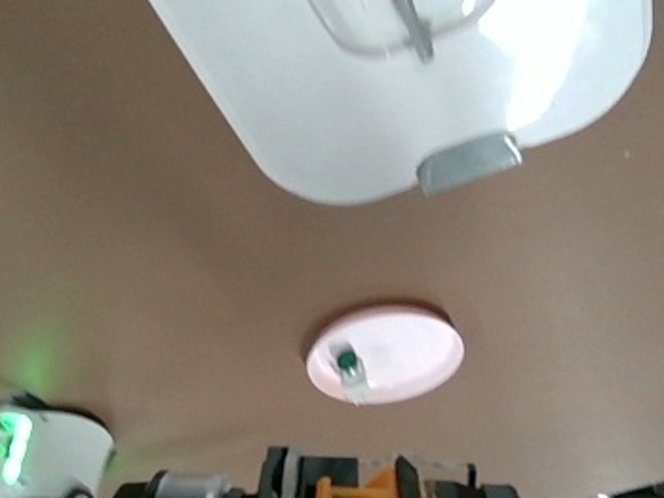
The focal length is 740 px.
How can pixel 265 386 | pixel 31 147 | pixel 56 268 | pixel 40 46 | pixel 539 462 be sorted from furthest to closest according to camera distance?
pixel 539 462
pixel 265 386
pixel 56 268
pixel 31 147
pixel 40 46

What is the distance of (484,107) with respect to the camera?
0.418 meters

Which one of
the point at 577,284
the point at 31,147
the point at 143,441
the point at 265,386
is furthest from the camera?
the point at 143,441

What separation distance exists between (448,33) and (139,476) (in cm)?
86.3

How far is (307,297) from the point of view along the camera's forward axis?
78.1 cm

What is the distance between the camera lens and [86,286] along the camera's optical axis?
2.410 feet

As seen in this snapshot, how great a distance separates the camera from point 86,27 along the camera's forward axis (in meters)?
0.530

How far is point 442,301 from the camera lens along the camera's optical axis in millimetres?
809

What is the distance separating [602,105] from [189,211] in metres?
0.381

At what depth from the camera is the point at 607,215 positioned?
28.65 inches

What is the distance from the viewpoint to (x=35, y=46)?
538mm

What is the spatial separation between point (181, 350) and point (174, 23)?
52.3 centimetres

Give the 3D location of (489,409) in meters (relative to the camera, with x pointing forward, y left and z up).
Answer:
(1.006, -0.218, -0.222)

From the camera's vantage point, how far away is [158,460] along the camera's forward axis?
1020 millimetres

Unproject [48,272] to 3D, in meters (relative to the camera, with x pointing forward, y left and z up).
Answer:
(0.715, 0.270, -0.023)

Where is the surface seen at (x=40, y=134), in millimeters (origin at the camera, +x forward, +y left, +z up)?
(594, 230, 91)

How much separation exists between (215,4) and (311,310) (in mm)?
478

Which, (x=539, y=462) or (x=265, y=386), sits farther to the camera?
(x=539, y=462)

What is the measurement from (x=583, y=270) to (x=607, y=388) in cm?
28.3

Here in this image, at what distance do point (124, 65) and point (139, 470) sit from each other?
669mm

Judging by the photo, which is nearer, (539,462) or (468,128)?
(468,128)

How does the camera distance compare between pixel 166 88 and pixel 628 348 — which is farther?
pixel 628 348

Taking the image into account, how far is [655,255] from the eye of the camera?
30.83 inches
